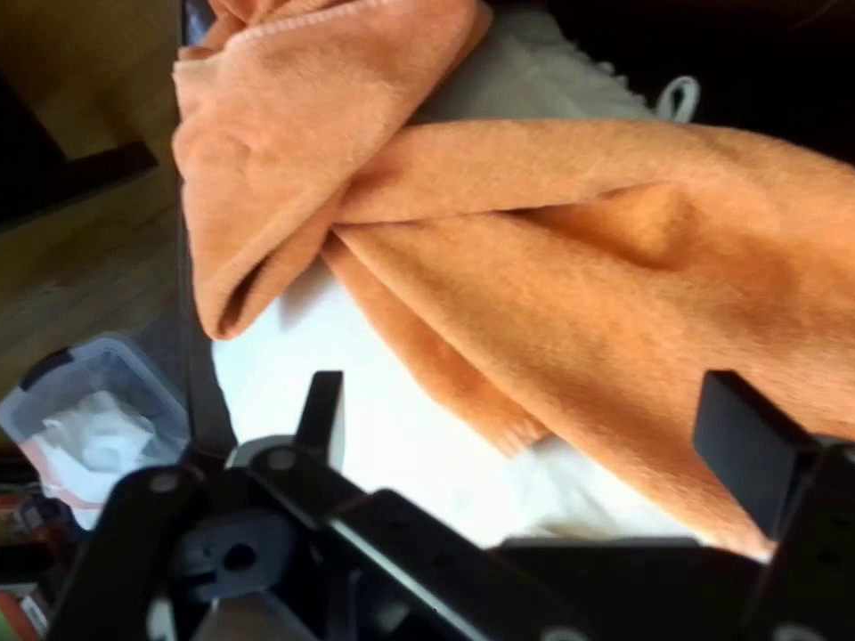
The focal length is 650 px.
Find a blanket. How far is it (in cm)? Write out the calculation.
Location: (619, 284)
Edges: (492, 443), (624, 120)
Size in pixels = sqrt((624 - 492)^2 + (443 - 120)^2) = 349 px
Real size: about 18.7 cm
Distance = focal length * real size / size in pixels = 650 * 18.7 / 349 = 34.8 cm
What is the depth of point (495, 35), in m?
0.470
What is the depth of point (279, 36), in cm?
39.1
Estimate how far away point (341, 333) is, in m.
0.454
